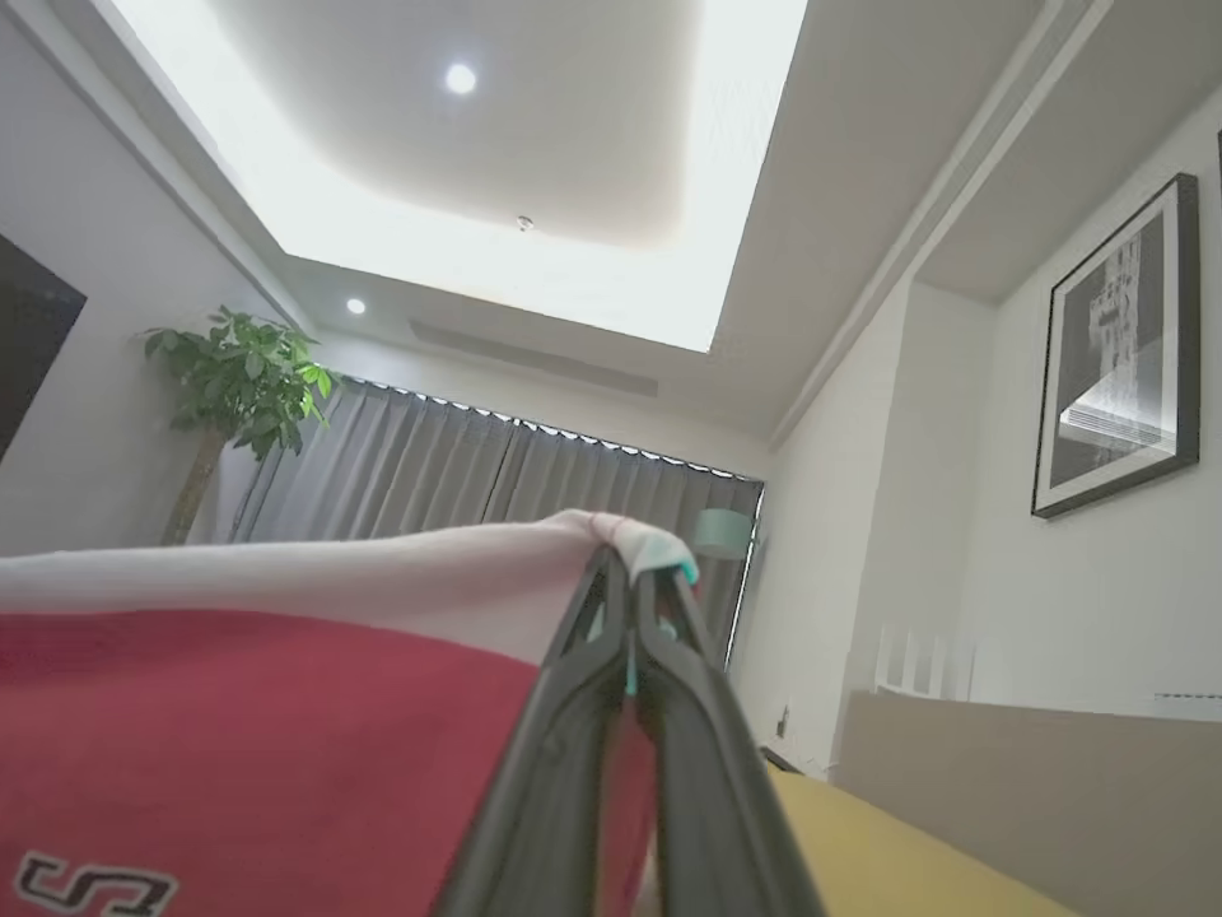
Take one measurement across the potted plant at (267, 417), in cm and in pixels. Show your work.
Actual span: about 69.8 cm
Edges: (175, 427), (321, 412)
Span in the image = sqrt((321 - 175)^2 + (427 - 412)^2) = 147 px
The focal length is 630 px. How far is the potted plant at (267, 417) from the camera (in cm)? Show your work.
Depth = focal length * actual span / span in the image = 630 * 69.8 / 147 = 299.1 cm
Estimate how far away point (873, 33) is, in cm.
161.0
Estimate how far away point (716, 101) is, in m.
1.911
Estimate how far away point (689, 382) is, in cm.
346.8
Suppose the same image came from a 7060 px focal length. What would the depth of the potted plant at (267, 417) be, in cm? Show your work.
Depth = focal length * actual span / span in the image = 7060 * 69.8 / 147 = 3352.3 cm
